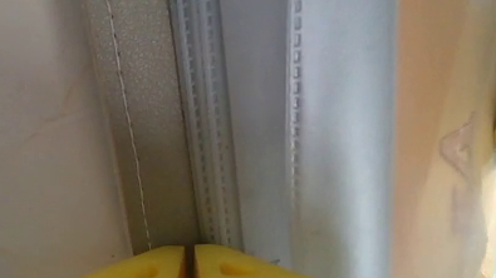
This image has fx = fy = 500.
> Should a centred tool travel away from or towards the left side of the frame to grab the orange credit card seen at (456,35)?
away from
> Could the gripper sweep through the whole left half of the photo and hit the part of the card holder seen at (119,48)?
yes
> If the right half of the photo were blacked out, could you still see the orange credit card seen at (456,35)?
no
